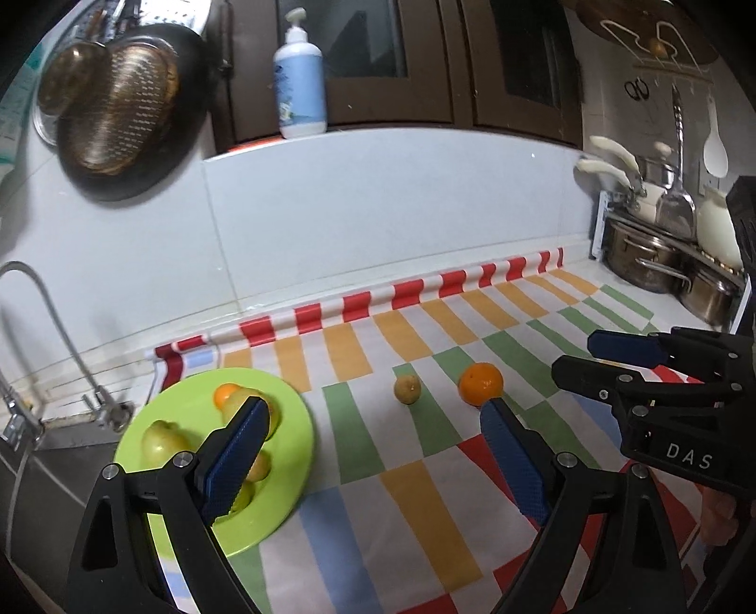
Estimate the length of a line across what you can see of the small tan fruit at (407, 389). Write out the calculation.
Actual size ≈ 2.8 cm
Edge pixels: (407, 375), (407, 405)
Size in the image = 405 - 375 = 30 px
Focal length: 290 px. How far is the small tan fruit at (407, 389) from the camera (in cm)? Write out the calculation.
Depth = focal length · actual size / size in the image = 290 · 2.8 / 30 = 27.1 cm
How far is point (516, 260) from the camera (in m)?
0.443
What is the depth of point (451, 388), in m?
0.277
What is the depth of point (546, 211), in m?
0.448
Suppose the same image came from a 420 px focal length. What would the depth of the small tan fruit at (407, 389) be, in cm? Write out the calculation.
Depth = focal length · actual size / size in the image = 420 · 2.8 / 30 = 39.2 cm
